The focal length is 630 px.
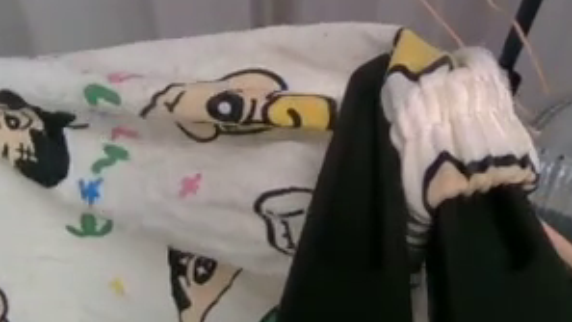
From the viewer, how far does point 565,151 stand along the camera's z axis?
1478 mm

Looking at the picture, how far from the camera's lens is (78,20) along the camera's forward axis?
1.033 metres

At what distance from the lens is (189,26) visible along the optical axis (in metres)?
1.060

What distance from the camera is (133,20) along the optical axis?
1.050 m

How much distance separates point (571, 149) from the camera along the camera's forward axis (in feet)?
4.875

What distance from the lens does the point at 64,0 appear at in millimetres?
1005

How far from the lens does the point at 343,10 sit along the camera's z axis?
1079mm

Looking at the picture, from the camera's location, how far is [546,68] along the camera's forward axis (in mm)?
1274
